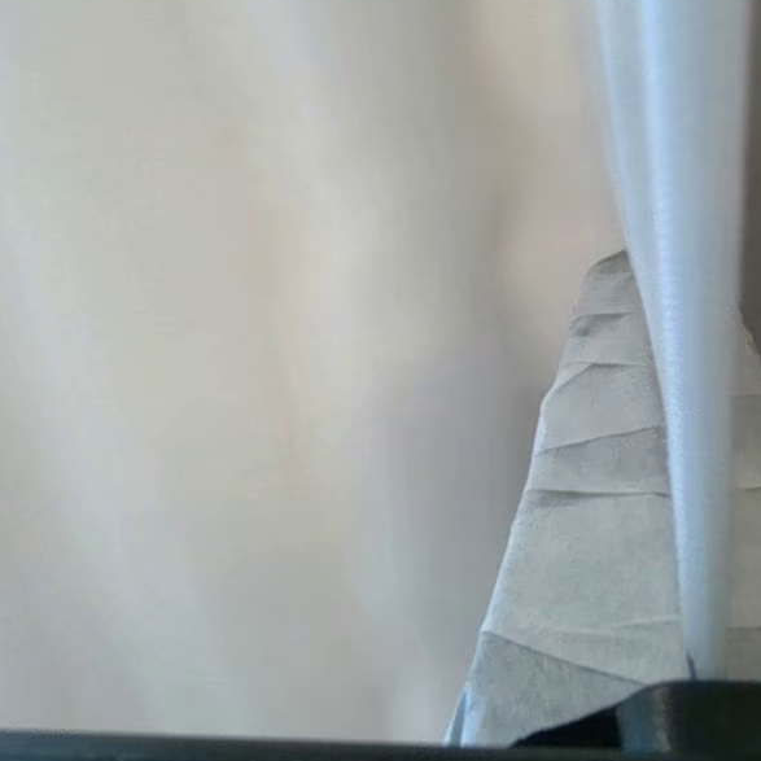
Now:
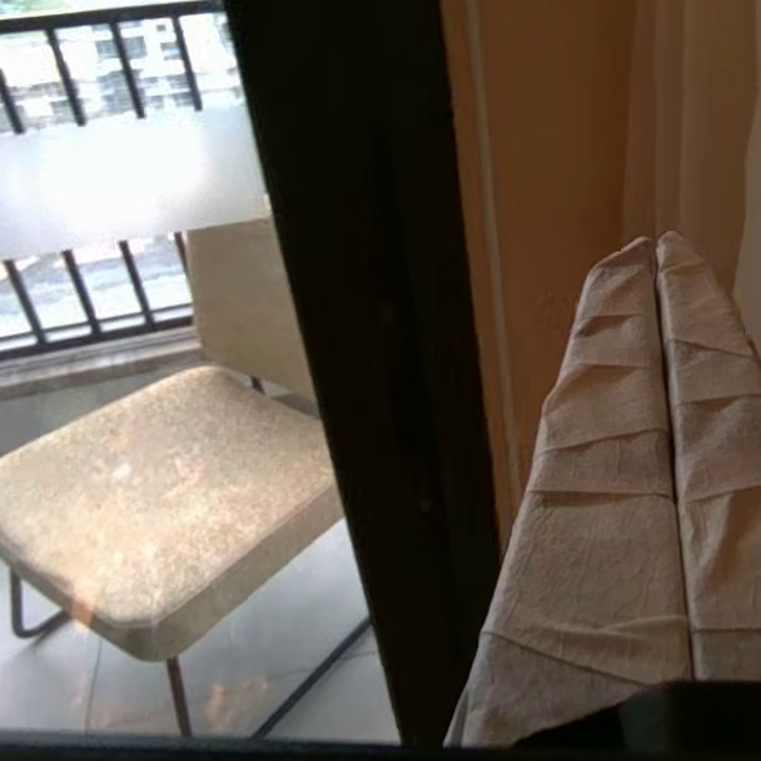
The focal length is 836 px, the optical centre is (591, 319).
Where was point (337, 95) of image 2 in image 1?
out of view
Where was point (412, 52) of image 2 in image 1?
out of view
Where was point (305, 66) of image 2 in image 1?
out of view
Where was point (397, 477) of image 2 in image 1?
out of view
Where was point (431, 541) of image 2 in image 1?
out of view
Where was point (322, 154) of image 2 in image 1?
out of view
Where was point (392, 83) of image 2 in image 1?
out of view
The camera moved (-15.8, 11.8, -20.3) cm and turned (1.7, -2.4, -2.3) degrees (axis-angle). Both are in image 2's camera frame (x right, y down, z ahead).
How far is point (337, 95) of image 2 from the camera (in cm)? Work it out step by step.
Same point in image 1: out of view, so can't triangulate
Depth ≈ 48.1 cm
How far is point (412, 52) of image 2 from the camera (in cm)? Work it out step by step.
Same point in image 1: out of view, so can't triangulate
Depth ≈ 46.8 cm
